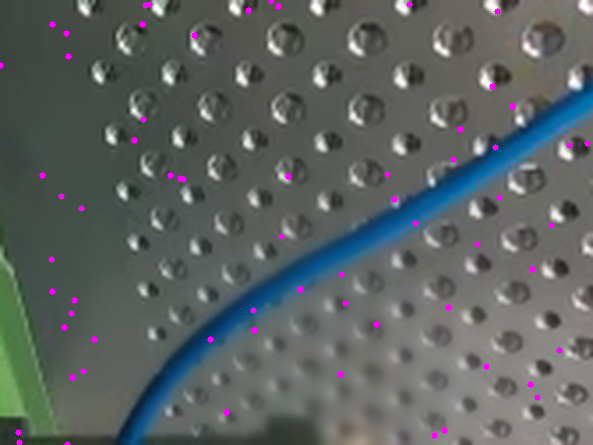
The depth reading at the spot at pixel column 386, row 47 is 27 cm.
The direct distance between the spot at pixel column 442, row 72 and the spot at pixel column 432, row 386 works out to 12 cm.
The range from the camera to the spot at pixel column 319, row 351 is 35 cm.
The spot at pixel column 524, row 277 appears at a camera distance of 31 cm.
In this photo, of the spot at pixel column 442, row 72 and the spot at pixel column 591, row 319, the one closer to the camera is the spot at pixel column 442, row 72.
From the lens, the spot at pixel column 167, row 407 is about 38 cm away.
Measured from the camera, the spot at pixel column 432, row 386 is 35 cm away.
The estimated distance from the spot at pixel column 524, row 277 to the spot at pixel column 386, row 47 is 8 cm.
